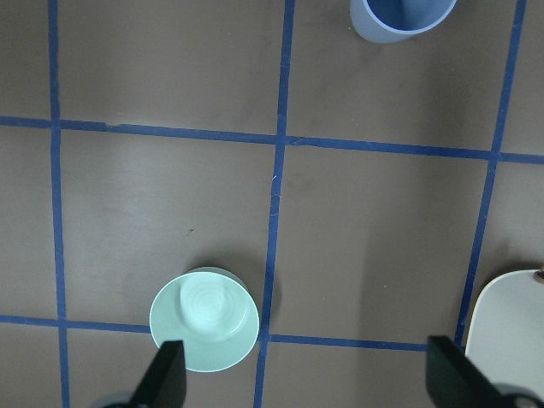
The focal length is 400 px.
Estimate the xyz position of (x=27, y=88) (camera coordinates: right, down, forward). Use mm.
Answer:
(-260, -123, 421)

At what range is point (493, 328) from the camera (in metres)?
0.468

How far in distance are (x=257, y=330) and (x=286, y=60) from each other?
29.2 cm

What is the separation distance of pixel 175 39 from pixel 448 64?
0.938 feet

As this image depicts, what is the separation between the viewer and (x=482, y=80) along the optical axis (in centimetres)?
41.4

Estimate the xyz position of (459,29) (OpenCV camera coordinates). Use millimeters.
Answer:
(194, -180, 403)

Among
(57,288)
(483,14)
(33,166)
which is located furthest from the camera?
(57,288)

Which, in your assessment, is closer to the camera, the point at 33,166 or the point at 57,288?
the point at 33,166

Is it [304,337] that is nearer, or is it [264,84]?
[264,84]

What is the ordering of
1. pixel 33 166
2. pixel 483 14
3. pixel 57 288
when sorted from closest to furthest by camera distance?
1. pixel 483 14
2. pixel 33 166
3. pixel 57 288

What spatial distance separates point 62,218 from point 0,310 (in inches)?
5.67

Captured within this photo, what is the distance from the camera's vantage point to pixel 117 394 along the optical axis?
0.502m

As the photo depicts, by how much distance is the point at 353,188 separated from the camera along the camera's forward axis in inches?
17.34

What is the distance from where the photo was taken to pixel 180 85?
41.9 cm

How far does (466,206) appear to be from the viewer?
17.45 inches

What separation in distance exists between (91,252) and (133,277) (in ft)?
0.182

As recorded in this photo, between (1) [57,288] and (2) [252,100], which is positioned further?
(1) [57,288]

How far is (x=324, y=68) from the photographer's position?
0.413 m

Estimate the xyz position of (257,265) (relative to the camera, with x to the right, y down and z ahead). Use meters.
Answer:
(-0.016, 0.072, 0.462)

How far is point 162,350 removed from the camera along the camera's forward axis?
13.6 cm

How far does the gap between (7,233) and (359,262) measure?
40.8cm

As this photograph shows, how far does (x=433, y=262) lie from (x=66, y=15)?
18.88 inches

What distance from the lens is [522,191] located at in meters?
0.439
